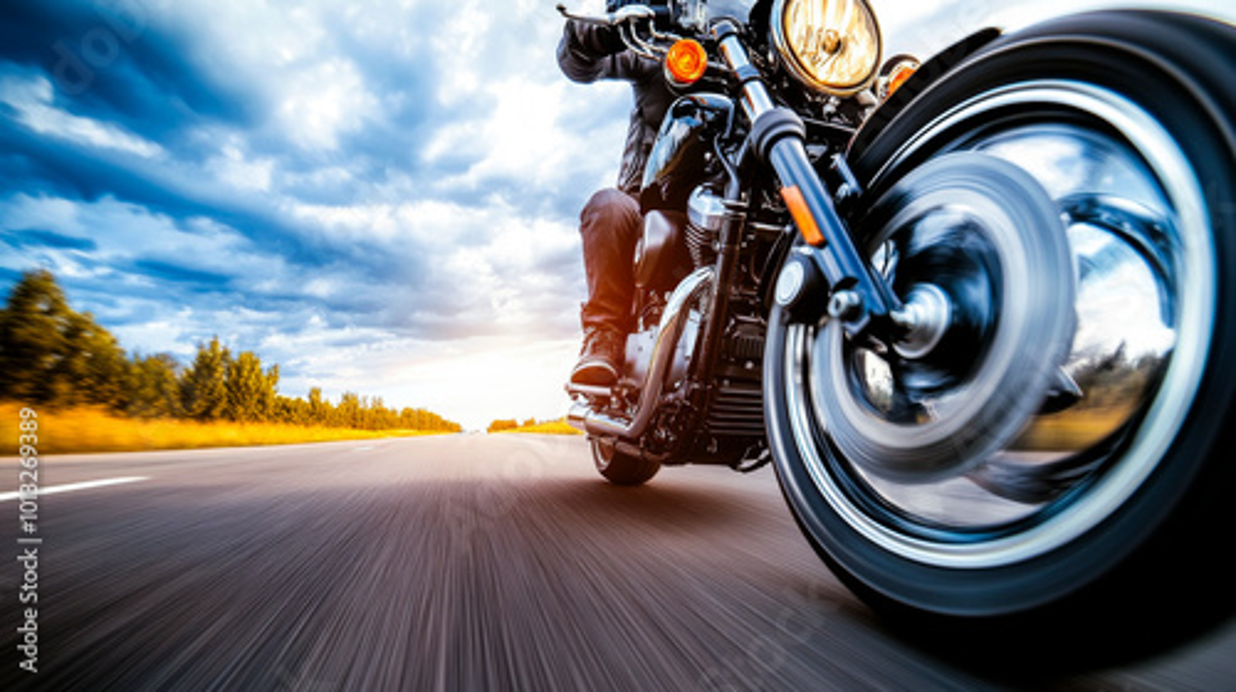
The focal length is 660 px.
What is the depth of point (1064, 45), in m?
0.609
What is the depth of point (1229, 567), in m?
0.450
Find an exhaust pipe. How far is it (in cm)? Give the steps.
Position in the image: (653, 369)
Edges: (604, 436), (710, 268)
Apparent size = sqrt((710 - 604)**2 + (436 - 268)**2) = 199 px
Physical size ~ 35.8 cm
Depth = focal length * physical size / apparent size = 660 * 35.8 / 199 = 118.7 cm
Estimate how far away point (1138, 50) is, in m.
0.550
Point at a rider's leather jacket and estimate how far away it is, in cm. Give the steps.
Position in the image: (619, 65)
Edges: (587, 25), (639, 191)
Apparent size = sqrt((639 - 587)**2 + (191 - 25)**2) = 174 px
Physical size ~ 41.5 cm
Depth = focal length * physical size / apparent size = 660 * 41.5 / 174 = 157.4 cm
